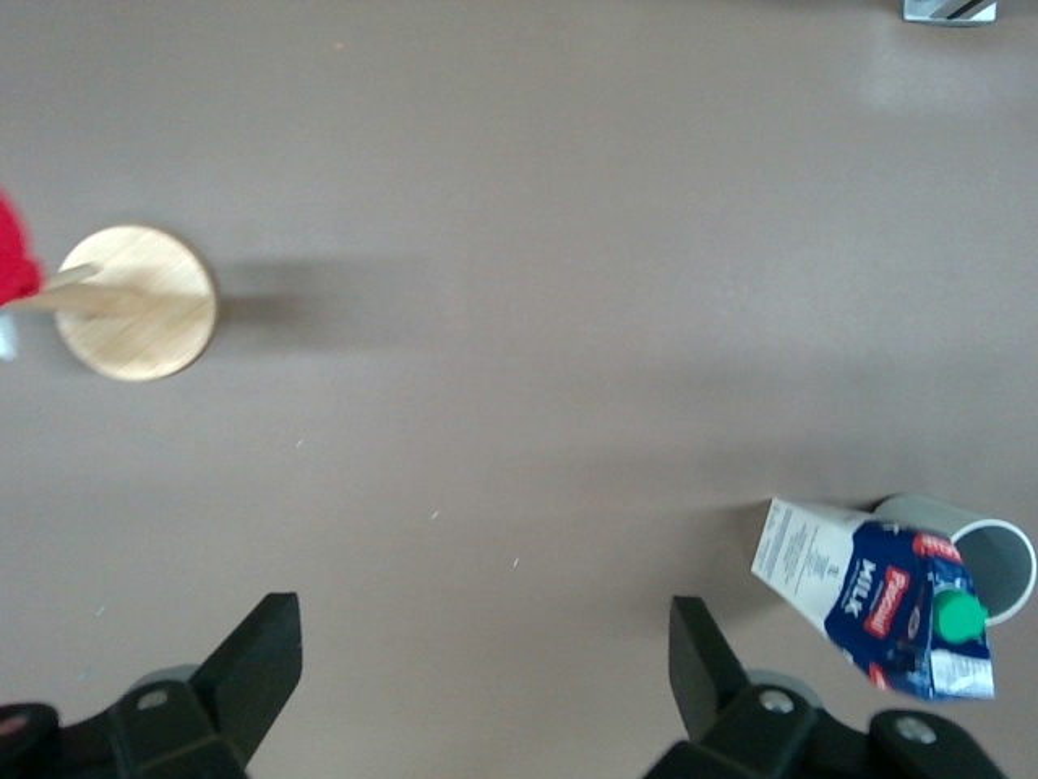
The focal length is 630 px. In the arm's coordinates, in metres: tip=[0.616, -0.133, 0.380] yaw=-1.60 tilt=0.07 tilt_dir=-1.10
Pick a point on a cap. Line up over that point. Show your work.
Cap: pixel (960, 617)
Going straight down, the gripper lands at: (485, 445)
Gap right in the picture ~ 0.293 m
Gap up in the picture ~ -0.092 m
Picture right, in the arm's axes = (cos(yaw), sin(yaw)) = (cos(-1.60), sin(-1.60)) = (-0.029, -1.000)
Picture up, in the arm's axes = (-sin(yaw), cos(yaw)) = (1.000, -0.029)
Move = gap right * picture right + gap up * picture up = 0.293 * (-0.029, -1.000) + (-0.092) * (1.000, -0.029) = (-0.100, -0.290) m
Goal = tip + move = (0.616, -0.133) + (-0.100, -0.290) = (0.516, -0.423) m
Length of the move = sqrt((-0.100)**2 + (-0.290)**2) = 0.307 m
Lined up to begin with (within 0.02 m)? 0.307 >= 0.02, so no
